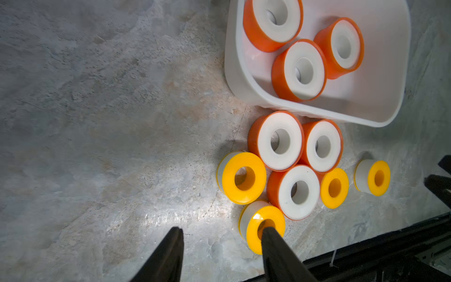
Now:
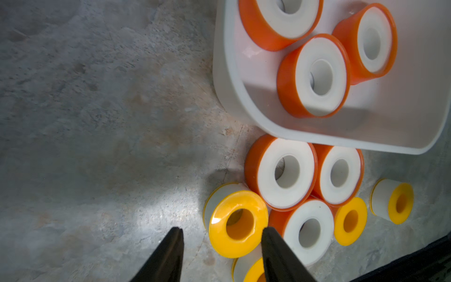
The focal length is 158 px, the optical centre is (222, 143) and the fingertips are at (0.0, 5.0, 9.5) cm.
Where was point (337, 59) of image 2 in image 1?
[316, 57]
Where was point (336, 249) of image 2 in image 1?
[326, 217]
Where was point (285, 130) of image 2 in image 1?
[279, 99]
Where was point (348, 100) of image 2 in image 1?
[327, 90]
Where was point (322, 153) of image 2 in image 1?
[307, 129]
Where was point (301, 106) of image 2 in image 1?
[289, 91]
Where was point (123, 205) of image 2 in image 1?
[159, 161]
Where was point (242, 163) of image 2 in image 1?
[246, 136]
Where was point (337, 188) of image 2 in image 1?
[321, 159]
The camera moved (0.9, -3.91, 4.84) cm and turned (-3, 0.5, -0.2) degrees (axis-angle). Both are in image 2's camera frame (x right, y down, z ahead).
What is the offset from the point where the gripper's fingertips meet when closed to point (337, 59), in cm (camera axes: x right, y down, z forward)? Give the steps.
Match in image 1: (316, 57)
Lens distortion: small
With the camera's turn undone = (316, 57) rotated by (3, -0.5, 0.2) degrees = (317, 47)
Shift in x = 317 - 337 = -20 px
Pixels from centre = 317 - 222 = 95 px
Depth = (focal length * move right - pixels from centre * move ahead) / shift = (158 * 0.9 - 95 * 4.84) / (-20) = (142.2 - 459.8) / (-20) = -317.6 / (-20) = 15.9 cm
Right of the camera ≈ 11.6 cm
Down from the camera ≈ -8.0 cm
From the fingertips = (right, down, depth) - fingertips = (11.6, -8.0, 15.9) - (0.0, 5.0, 9.5) = (11.6, -13.0, 6.4) cm
Between the fingers? no
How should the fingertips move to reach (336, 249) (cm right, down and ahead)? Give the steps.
Match in image 1: (326, 217)
Lens distortion: small
With the camera's turn undone = (326, 217) rotated by (3, -0.5, 0.2) degrees = (321, 207)
Shift in y = 207 - 249 = -42 px
Pixels from centre = 207 - 143 = 64 px
Depth = (focal length * move down - pixels from centre * move ahead) / shift = (158 * (-3.91) - 64 * 4.84) / (-42) = (-617.78 - 309.76) / (-42) = -927.54 / (-42) = 22.1 cm
Right of the camera ≈ 16.1 cm
Down from the camera ≈ 13.9 cm
From the fingertips = (right, down, depth) - fingertips = (16.1, 13.9, 22.1) - (0.0, 5.0, 9.5) = (16.1, 8.9, 12.6) cm
Between the fingers? no
